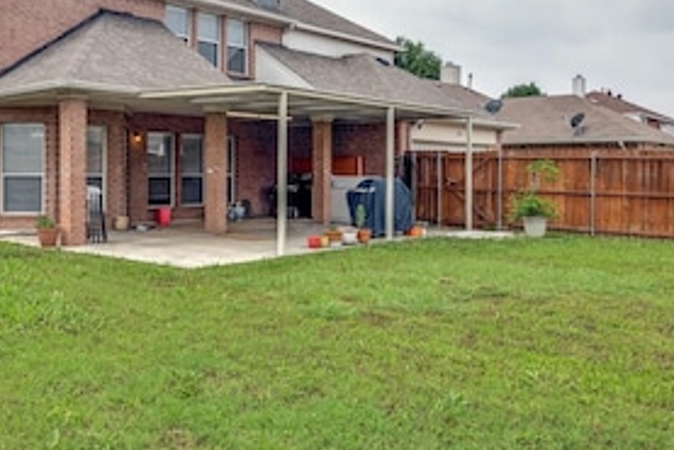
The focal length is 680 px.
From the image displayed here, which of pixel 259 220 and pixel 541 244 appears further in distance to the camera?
pixel 259 220

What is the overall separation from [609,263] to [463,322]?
5419 mm

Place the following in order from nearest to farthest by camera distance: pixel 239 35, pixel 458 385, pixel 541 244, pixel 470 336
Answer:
pixel 458 385, pixel 470 336, pixel 541 244, pixel 239 35

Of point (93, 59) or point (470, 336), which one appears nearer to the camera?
point (470, 336)

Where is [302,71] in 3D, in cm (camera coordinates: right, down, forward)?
(-96, -407, 1775)

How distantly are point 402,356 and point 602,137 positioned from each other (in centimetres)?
2899

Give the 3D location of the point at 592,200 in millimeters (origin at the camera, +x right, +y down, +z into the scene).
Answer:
(5664, -638, 16600)

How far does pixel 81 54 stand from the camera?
12145mm

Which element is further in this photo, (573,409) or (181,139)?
(181,139)

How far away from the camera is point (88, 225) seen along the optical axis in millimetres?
12724

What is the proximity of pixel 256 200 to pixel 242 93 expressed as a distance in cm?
711

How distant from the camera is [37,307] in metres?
6.73

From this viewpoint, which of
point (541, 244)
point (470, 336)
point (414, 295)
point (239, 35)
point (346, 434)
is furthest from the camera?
point (239, 35)

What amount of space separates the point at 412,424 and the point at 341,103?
9556mm

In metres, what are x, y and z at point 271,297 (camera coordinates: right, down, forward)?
(-0.81, 0.83, 8.04)

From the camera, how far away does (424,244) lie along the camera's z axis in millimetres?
13650

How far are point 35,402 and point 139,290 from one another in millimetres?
3781

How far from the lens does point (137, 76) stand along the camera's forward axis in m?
12.5

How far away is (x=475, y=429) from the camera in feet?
14.3

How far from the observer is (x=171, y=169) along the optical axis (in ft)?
52.5

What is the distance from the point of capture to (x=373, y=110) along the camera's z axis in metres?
15.0

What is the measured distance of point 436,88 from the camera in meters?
26.7

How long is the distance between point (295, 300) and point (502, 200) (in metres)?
10.7
